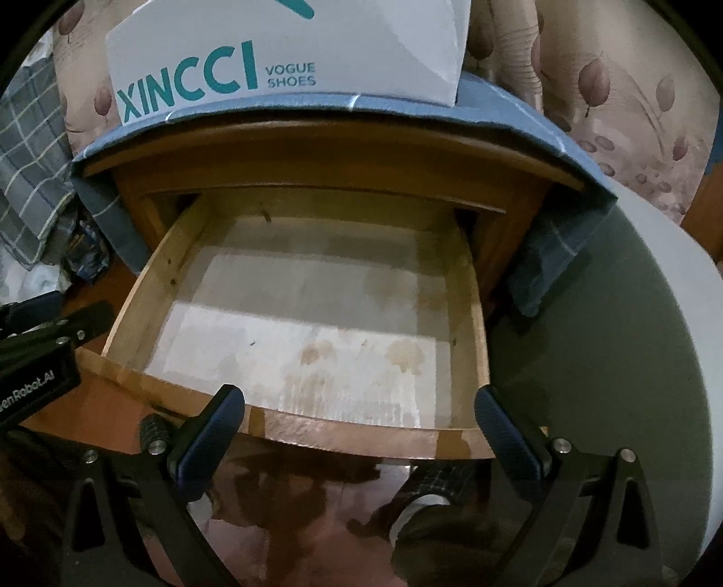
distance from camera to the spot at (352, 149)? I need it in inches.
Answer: 7.2 in.
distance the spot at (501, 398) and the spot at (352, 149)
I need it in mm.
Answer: 184 mm.
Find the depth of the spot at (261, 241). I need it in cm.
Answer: 36.6 cm.
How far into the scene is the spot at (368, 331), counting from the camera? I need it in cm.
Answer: 29.6 cm.
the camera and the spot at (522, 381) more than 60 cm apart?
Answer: No.
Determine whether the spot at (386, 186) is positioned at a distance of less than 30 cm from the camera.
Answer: Yes.
